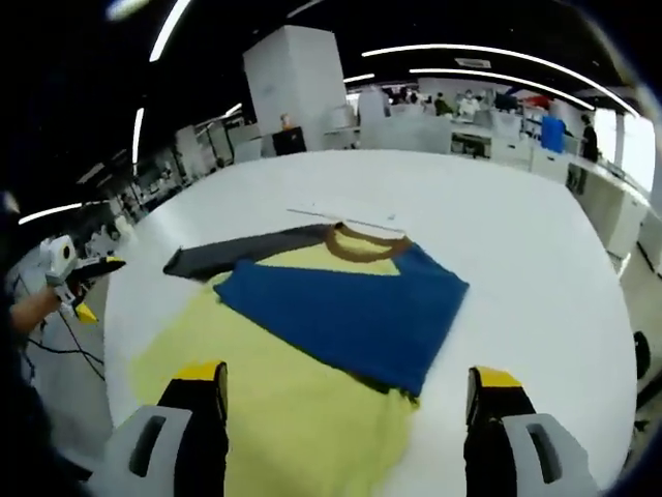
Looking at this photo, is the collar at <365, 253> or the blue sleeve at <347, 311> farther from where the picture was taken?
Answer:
My answer is the collar.
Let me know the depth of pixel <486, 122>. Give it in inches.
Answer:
I'd estimate 97.6 inches.
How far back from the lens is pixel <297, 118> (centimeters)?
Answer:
233.1 centimeters.
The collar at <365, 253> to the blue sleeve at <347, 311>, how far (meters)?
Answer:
About 0.106 meters, straight-line.
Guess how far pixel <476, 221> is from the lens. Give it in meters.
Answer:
0.345 meters.
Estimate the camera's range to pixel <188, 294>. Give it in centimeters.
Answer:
Pixel <188, 294> sits about 31.6 centimeters away.
